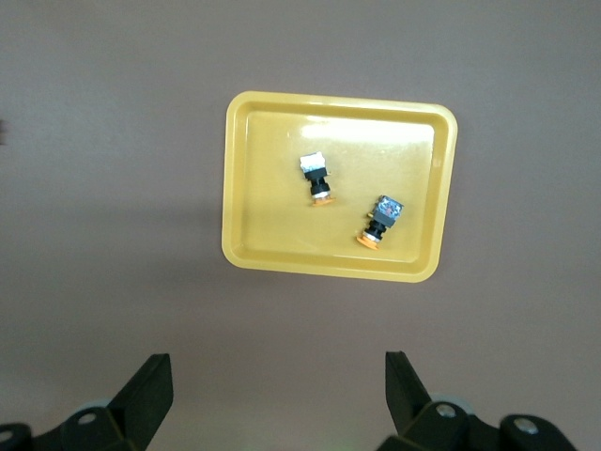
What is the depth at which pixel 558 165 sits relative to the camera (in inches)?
21.00

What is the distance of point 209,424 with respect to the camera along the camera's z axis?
0.642 m

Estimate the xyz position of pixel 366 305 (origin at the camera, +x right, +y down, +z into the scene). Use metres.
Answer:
(0.103, 0.128, 0.589)

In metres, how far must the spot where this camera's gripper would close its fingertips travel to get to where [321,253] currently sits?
0.419

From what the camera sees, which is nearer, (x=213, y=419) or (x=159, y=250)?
(x=159, y=250)

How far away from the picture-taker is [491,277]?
56.8 cm

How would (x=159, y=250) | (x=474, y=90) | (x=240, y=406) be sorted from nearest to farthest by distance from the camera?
1. (x=474, y=90)
2. (x=159, y=250)
3. (x=240, y=406)

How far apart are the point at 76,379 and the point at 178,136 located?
47.0cm

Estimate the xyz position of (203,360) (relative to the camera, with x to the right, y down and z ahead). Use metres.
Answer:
(-0.171, 0.229, 0.622)

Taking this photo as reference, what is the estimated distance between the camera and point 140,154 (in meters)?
0.568

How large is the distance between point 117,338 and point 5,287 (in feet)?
0.699

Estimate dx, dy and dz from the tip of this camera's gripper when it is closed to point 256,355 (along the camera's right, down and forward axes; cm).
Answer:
(-6.7, 15.8, 45.1)

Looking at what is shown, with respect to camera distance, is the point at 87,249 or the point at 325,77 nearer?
the point at 325,77

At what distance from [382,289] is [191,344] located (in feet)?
1.102

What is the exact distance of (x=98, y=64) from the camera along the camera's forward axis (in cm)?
54.8

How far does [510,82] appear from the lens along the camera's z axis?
0.517m

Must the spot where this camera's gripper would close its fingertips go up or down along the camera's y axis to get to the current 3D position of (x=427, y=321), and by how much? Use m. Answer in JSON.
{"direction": "down", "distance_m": 0.094}

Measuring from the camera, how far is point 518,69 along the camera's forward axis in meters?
0.514

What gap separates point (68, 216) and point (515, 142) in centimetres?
71.0

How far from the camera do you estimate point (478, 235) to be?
21.99 inches

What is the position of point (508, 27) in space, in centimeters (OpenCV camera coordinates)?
(28.9, -28.0, 50.5)

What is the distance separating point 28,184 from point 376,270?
57.6cm

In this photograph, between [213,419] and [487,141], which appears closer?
[487,141]

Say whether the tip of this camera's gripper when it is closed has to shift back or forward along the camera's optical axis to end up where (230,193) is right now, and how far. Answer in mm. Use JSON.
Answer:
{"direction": "forward", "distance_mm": 382}

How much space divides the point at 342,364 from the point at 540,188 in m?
0.414

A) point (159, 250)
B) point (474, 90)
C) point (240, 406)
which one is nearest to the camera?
point (474, 90)

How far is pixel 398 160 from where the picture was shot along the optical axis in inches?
21.57
